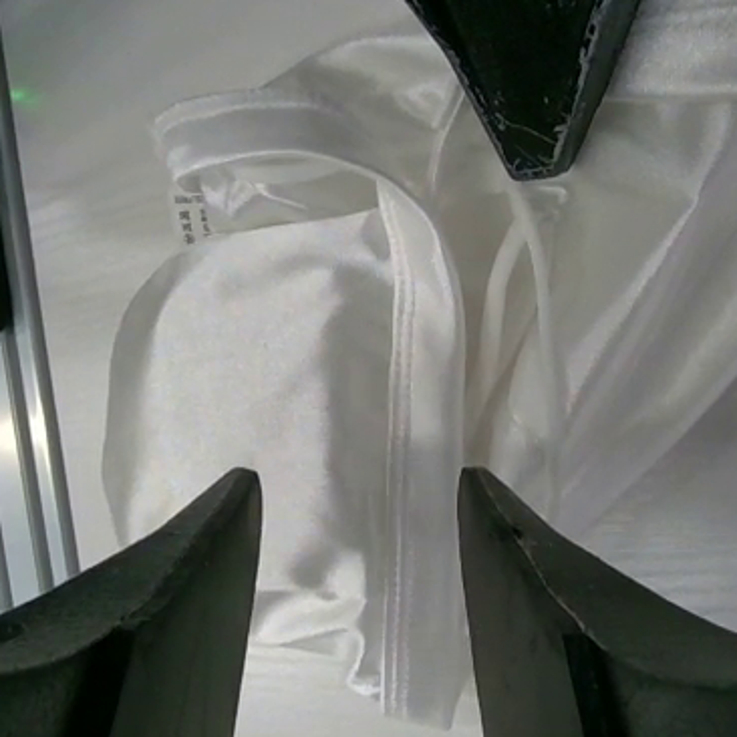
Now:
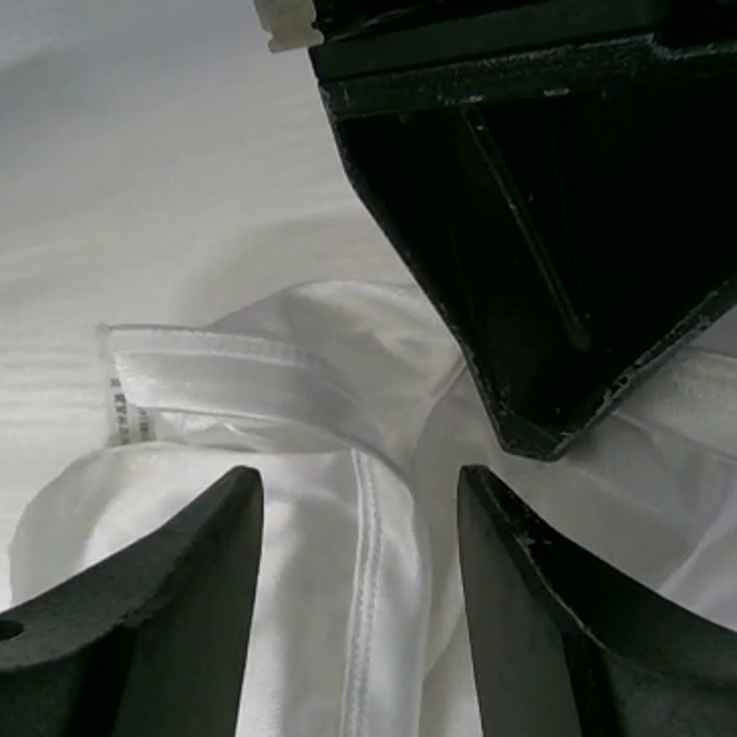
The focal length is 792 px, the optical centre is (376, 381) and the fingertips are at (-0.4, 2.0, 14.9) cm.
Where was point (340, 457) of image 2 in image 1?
[371, 215]
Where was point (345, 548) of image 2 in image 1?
[382, 306]
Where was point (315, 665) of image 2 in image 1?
[355, 407]
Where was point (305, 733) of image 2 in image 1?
[351, 477]
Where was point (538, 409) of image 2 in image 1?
[529, 109]
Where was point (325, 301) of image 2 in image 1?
[345, 66]
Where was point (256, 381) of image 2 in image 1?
[273, 125]
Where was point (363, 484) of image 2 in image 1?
[394, 237]
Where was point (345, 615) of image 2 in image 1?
[385, 368]
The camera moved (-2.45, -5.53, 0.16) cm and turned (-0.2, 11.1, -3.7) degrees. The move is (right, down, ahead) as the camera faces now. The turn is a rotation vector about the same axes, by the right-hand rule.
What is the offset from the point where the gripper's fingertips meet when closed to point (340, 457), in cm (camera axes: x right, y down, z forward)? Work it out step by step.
Same point in image 1: (371, 215)
Lens distortion: small
With the camera's turn undone = (371, 215) rotated by (0.2, -11.1, 3.7) degrees = (227, 204)
Parallax in y = 204 - 457 = -253 px
Pixels from centre = 204 - 381 = -177 px
Depth = (focal length * move down - pixels from centre * move ahead) / parallax = (792 * (-5.53) - (-177) * 0.16) / (-253) = (-4379.76 - (-28.32)) / (-253) = -4351.44 / (-253) = 17.2 cm
Right of the camera = (x - centre x) * depth / focal length = (340 - 376) * 17.2 / 792 = -0.8 cm
Down from the camera = (y - centre y) * depth / focal length = (457 - 381) * 17.2 / 792 = 1.7 cm
From the fingertips = (right, down, depth) - fingertips = (-0.8, 1.7, 17.2) - (-0.4, 2.0, 14.9) = (-0.4, -0.3, 2.3) cm
Would closing now pinch that exact spot? no
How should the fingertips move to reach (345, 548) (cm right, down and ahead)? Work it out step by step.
Same point in image 1: (382, 306)
Lens distortion: small
With the camera's turn undone = (382, 306) rotated by (0.2, -11.1, 3.7) degrees = (232, 297)
Parallax in y = 297 - 548 = -251 px
Pixels from centre = 297 - 381 = -84 px
Depth = (focal length * move down - pixels from centre * move ahead) / parallax = (792 * (-5.53) - (-84) * 0.16) / (-251) = (-4379.76 - (-13.44)) / (-251) = -4366.32 / (-251) = 17.4 cm
Right of the camera = (x - centre x) * depth / focal length = (345 - 376) * 17.4 / 792 = -0.7 cm
Down from the camera = (y - centre y) * depth / focal length = (548 - 381) * 17.4 / 792 = 3.7 cm
From the fingertips = (right, down, depth) - fingertips = (-0.7, 3.7, 17.4) - (-0.4, 2.0, 14.9) = (-0.3, 1.7, 2.5) cm
Would closing now pinch that exact spot? no
